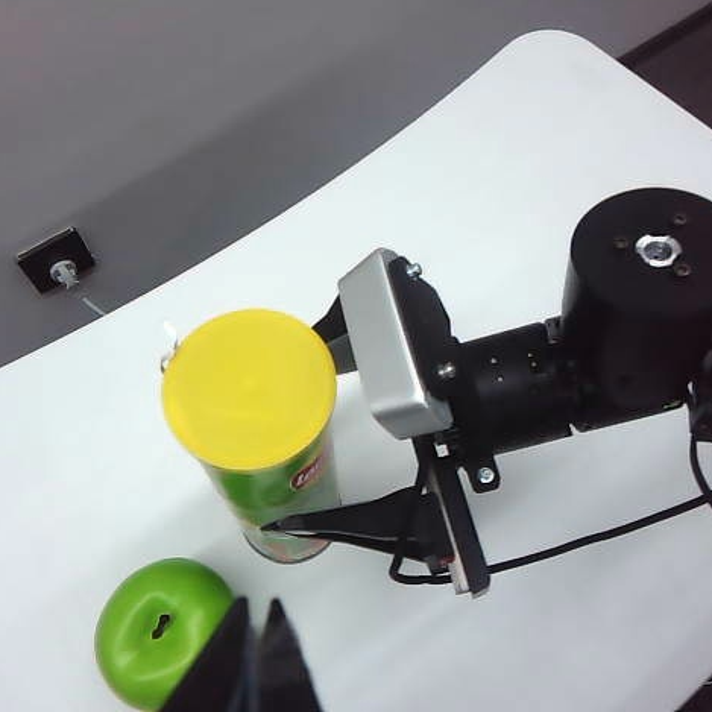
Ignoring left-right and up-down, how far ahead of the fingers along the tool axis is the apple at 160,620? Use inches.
Still 7.3 inches.
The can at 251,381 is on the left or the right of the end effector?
Pretty sure it's left.
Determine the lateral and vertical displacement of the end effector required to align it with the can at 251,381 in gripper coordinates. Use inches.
Shift 0.8 inches left and 2.6 inches down.
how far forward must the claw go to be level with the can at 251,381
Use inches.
Close to 6.7 inches.
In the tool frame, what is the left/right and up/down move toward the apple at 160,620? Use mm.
Shift 78 millimeters left and 223 millimeters down.
